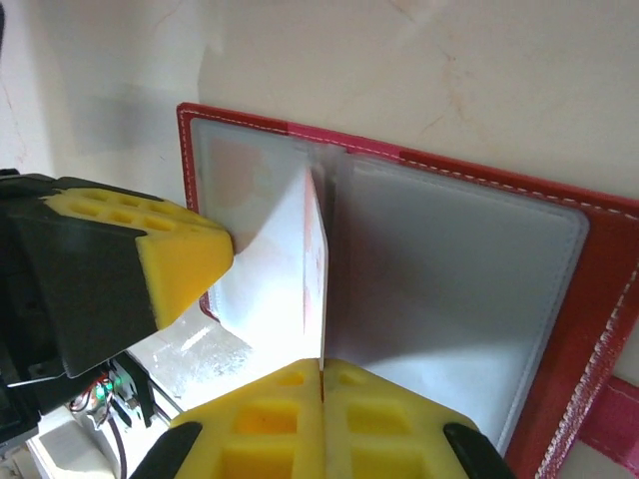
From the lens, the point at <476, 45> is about 0.083m away.
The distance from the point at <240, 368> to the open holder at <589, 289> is 0.171m.
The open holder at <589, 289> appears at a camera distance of 0.081m.
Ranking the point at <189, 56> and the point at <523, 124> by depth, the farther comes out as the point at <189, 56>.
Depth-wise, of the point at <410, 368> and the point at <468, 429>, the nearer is the point at <468, 429>.
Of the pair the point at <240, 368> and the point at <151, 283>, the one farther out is the point at <240, 368>.
